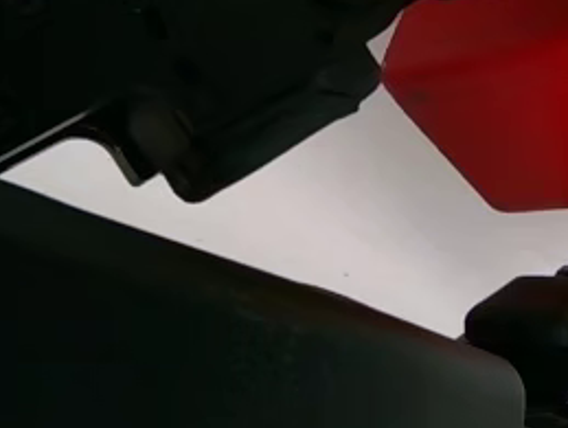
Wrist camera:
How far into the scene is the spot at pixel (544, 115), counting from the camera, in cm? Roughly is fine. Maybe 14 centimetres.
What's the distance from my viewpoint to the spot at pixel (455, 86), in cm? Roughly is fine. Roughly 14 centimetres from the viewpoint.
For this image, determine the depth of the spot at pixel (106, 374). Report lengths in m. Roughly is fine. Depth: 0.06 metres.
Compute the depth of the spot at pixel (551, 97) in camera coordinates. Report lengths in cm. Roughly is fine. The camera is 13 centimetres from the spot at pixel (551, 97).
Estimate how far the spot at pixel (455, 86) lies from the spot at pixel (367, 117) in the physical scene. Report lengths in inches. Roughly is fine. That's roughly 4 inches.
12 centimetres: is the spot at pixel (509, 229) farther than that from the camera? yes
